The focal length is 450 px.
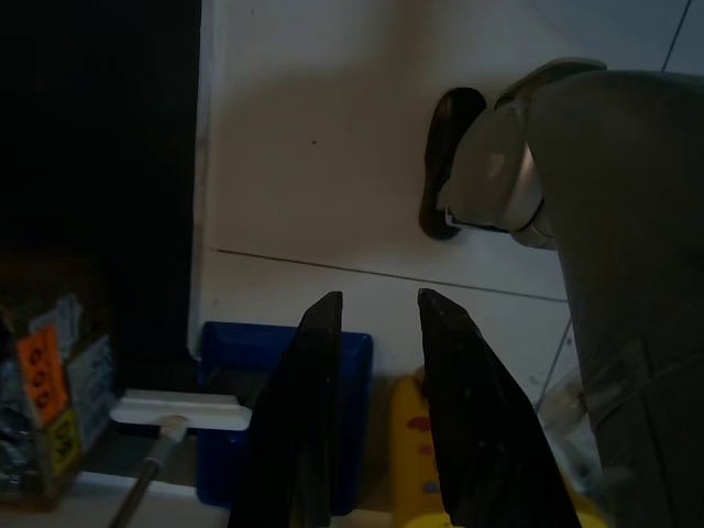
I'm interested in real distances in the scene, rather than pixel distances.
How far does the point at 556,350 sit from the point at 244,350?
476 mm

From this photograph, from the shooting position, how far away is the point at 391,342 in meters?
0.687

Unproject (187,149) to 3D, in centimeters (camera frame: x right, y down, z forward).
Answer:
(-22.2, -15.0, 59.0)

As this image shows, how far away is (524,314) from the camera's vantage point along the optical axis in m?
0.669

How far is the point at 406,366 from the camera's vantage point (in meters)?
0.699

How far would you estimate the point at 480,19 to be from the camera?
539mm

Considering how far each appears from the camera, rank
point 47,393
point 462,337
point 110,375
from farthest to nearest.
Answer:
point 110,375 → point 47,393 → point 462,337

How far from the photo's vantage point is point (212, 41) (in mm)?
549

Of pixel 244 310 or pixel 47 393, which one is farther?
pixel 244 310

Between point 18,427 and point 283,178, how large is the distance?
427 millimetres

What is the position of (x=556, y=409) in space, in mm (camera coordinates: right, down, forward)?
(322, 237, 720)

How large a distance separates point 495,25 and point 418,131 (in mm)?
152

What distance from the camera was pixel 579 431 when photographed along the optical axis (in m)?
0.712

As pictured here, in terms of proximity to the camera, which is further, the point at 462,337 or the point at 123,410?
the point at 123,410

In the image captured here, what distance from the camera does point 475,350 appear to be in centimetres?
7.8

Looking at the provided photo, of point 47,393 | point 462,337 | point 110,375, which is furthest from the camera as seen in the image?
point 110,375

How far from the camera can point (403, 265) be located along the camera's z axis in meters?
0.648

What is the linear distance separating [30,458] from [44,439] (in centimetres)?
2.5

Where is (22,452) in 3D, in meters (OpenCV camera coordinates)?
(-0.389, 0.222, 0.521)

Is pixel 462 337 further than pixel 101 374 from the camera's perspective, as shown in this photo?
No

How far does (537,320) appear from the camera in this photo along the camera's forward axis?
0.671m

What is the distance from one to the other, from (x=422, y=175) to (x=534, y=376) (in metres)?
0.366

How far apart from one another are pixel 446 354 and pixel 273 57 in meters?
0.560
